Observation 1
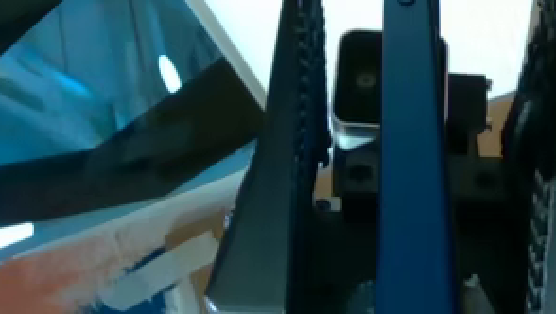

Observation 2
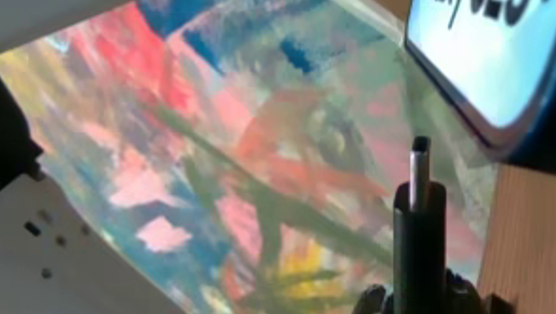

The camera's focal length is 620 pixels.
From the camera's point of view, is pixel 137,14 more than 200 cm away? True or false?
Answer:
False.
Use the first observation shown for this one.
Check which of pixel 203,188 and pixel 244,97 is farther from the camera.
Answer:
Pixel 203,188.
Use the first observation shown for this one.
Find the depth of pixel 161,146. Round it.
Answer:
90 cm.
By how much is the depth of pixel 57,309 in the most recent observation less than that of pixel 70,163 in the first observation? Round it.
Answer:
60 cm.
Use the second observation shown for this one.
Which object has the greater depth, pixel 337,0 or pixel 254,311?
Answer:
Pixel 254,311.
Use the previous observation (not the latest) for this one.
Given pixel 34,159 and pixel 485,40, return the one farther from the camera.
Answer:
Pixel 34,159.
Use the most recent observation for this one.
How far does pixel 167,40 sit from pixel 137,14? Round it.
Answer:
6 cm.
